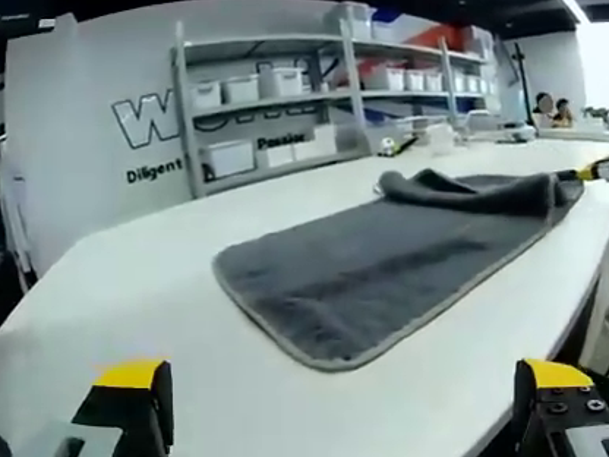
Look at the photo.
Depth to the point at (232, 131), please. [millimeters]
It's 2810 mm away.
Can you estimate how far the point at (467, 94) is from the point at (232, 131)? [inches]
About 121.6 in.
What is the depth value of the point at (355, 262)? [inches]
12.8 in.
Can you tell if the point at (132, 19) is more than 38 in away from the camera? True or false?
true
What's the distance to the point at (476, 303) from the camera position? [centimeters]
The depth is 21.5 cm.
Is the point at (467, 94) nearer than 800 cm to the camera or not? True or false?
true
